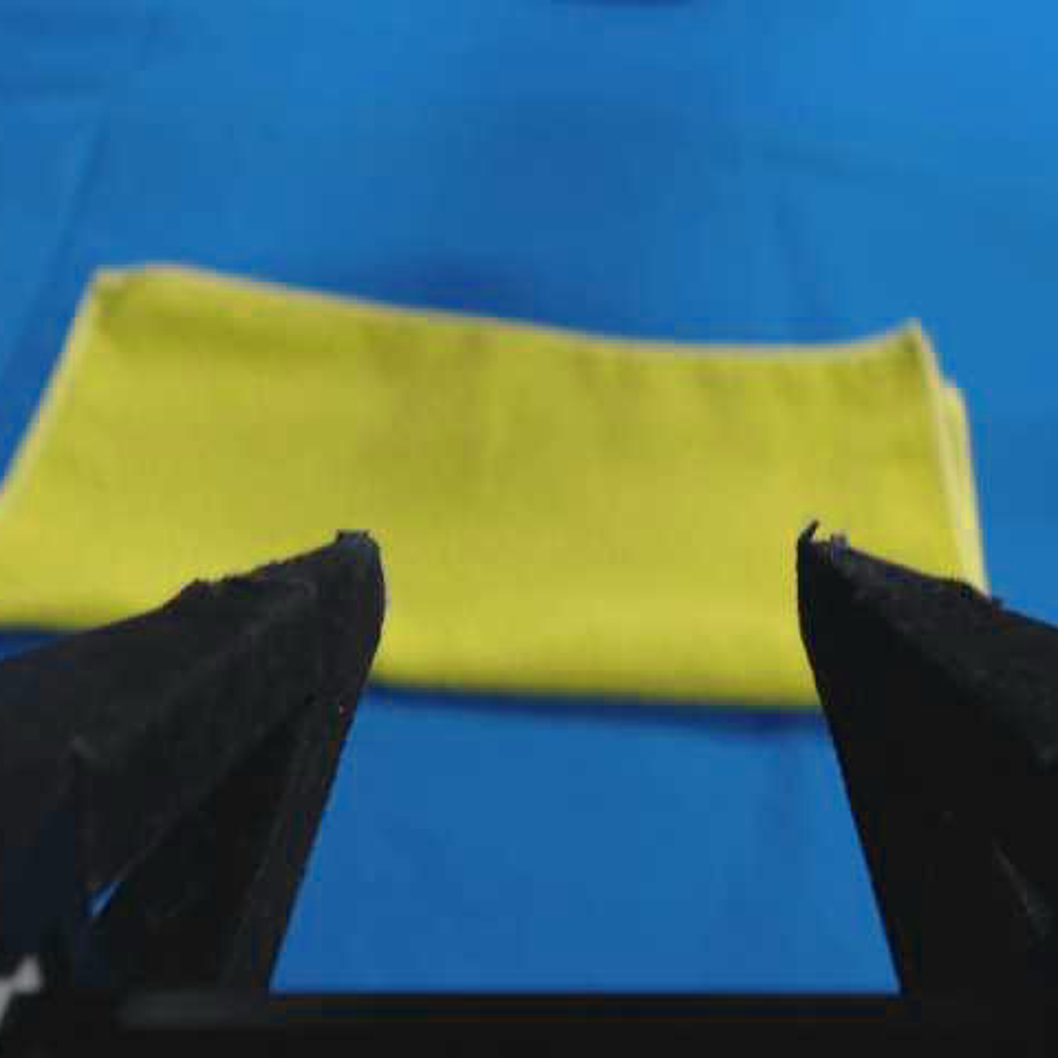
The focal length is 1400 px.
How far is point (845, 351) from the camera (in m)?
0.447
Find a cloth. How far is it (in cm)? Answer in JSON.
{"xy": [583, 505], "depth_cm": 40.9}
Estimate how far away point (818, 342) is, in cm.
45.4
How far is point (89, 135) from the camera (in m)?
0.491
